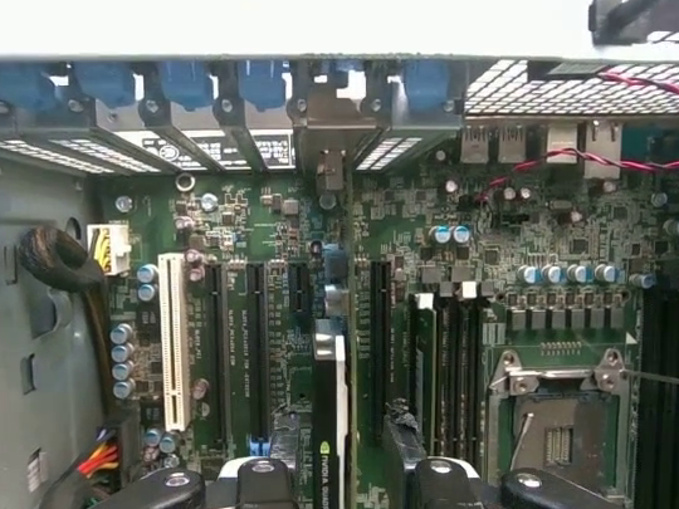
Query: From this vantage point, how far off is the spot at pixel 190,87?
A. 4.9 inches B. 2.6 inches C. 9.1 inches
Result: A.
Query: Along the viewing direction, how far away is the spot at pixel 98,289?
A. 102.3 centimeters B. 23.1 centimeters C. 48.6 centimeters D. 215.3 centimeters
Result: B.
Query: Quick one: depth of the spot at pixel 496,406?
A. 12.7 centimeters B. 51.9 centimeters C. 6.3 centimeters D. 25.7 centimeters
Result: D.
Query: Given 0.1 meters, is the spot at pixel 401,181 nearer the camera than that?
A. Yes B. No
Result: B.
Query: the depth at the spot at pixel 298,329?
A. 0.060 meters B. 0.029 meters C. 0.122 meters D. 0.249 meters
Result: D.
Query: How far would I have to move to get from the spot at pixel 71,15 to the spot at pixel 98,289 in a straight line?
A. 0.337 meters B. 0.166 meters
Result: B.
